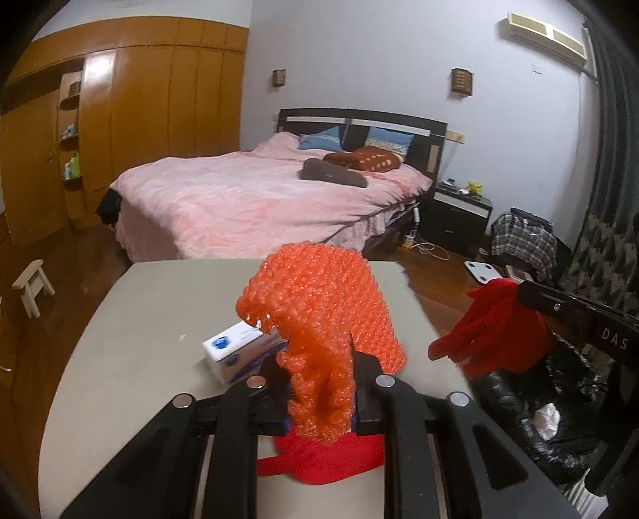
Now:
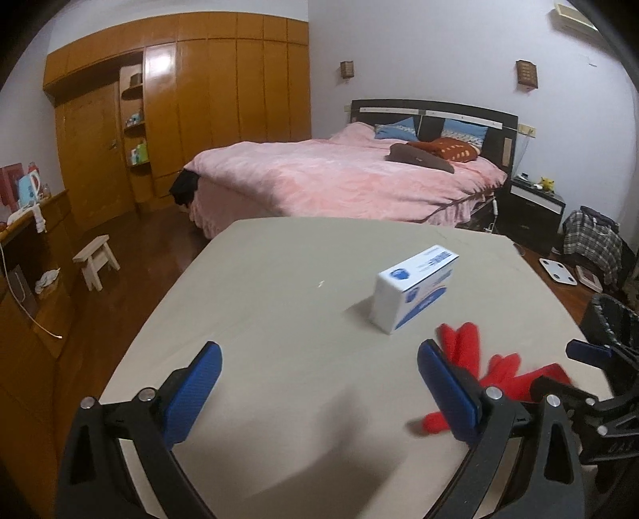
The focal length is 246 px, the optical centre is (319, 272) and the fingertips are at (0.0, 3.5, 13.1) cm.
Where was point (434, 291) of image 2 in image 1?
[267, 350]
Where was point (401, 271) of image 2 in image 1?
[223, 340]
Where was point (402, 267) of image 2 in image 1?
[226, 335]
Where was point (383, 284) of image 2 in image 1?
[207, 352]
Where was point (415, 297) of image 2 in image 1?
[238, 361]
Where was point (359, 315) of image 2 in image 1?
[205, 369]
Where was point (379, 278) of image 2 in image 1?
[204, 347]
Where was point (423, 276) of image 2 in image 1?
[242, 344]
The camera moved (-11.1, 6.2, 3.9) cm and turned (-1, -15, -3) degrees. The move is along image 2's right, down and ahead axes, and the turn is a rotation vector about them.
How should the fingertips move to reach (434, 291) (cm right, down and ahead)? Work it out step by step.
In image 1: (267, 350)
Lens distortion: too large to triangulate
Depth ~ 23.5 cm
Right of the camera ~ 11.9 cm
Down from the camera ~ 2.0 cm
From the fingertips = (right, down, depth) - fingertips = (11.9, 2.0, 23.5) - (0.0, 3.5, 13.1) = (11.9, -1.5, 10.4) cm
Between the fingers? no
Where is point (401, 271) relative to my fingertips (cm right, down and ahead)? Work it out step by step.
In image 1: (223, 340)
Lens distortion: too large to triangulate
Depth ~ 21.0 cm
Right of the camera ~ 7.3 cm
Down from the camera ~ -0.1 cm
From the fingertips = (right, down, depth) - fingertips = (7.3, -0.1, 21.0) - (0.0, 3.5, 13.1) = (7.3, -3.6, 7.9) cm
Between the fingers? no
